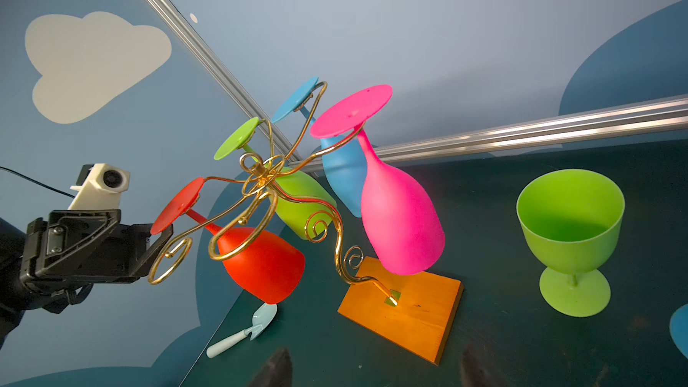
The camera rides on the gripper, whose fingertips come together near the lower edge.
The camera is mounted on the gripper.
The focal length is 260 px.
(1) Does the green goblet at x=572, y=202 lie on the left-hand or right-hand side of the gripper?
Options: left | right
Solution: right
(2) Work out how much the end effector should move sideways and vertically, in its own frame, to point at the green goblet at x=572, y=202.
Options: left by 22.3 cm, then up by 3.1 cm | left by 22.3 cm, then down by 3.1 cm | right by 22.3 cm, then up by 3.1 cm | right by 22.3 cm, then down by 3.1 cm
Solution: right by 22.3 cm, then down by 3.1 cm
